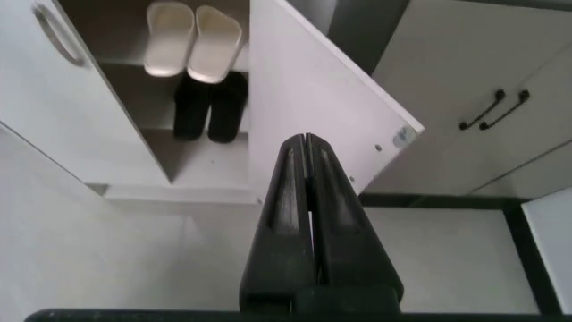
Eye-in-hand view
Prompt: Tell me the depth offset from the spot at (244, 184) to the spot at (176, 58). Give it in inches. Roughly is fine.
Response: -15 in

